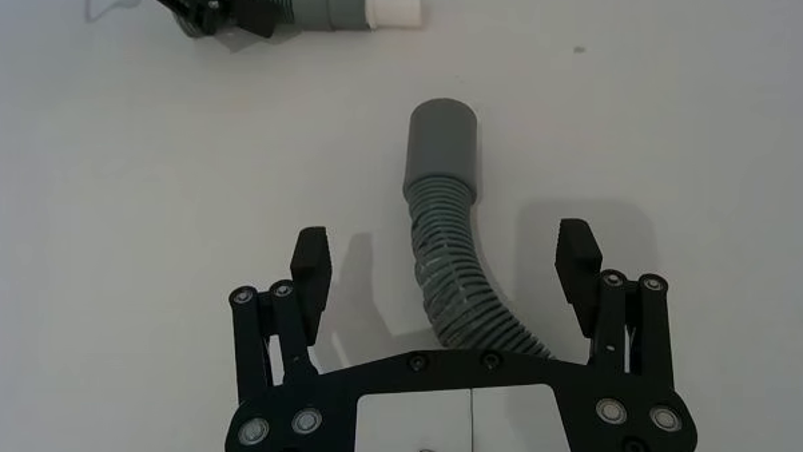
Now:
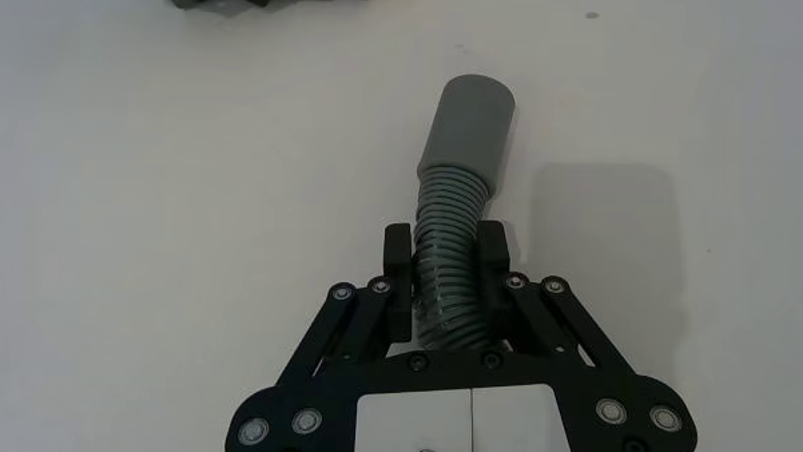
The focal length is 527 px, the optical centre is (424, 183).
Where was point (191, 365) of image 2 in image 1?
[196, 373]
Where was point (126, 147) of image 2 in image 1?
[136, 166]
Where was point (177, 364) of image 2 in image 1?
[182, 371]
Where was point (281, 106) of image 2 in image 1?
[286, 129]
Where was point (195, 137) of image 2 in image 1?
[203, 157]
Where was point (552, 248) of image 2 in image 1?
[540, 263]
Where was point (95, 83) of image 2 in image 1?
[107, 105]
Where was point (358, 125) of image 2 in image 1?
[359, 148]
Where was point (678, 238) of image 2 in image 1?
[657, 256]
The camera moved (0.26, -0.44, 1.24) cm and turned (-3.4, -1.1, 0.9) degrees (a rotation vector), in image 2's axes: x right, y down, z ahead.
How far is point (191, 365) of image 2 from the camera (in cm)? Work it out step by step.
In image 1: (196, 373)
Lens distortion: small
With the camera's turn undone = (196, 373) rotated by (3.4, 1.1, -0.9) degrees = (215, 340)
Disparity in y = 340 − 365 = -25 px
Pixels from centre = 340 − 183 = 157 px
Depth = (focal length × move down − pixels from centre × move ahead) ÷ disparity = (527 × (-0.44) − 157 × 1.24) ÷ (-25) = (-231.88 − 194.68) ÷ (-25) = -426.56 ÷ (-25) = 17.1 cm
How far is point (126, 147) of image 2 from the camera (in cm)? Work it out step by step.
In image 1: (136, 166)
Lens distortion: small
With the camera's turn undone = (136, 166) rotated by (3.4, 1.1, -0.9) degrees = (148, 139)
Disparity in x = 148 − 126 = 22 px
Pixels from centre = 148 − 424 = -276 px
Depth = (focal length × move right − pixels from centre × move ahead) ÷ disparity = (527 × 0.26 − (-276) × 1.24) ÷ 22 = (137.02 − (-342.24)) ÷ 22 = 479.26 ÷ 22 = 21.8 cm
